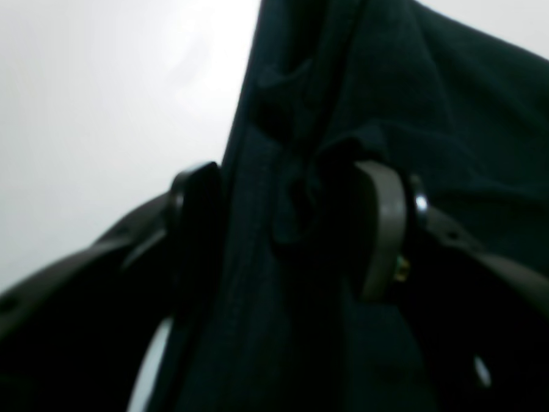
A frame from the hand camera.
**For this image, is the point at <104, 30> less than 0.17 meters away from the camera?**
yes

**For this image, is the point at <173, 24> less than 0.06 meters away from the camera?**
no

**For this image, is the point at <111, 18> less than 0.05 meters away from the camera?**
no

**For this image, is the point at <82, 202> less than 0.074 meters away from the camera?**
no

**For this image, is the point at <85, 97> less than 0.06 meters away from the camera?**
no

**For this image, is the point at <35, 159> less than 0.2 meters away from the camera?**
yes

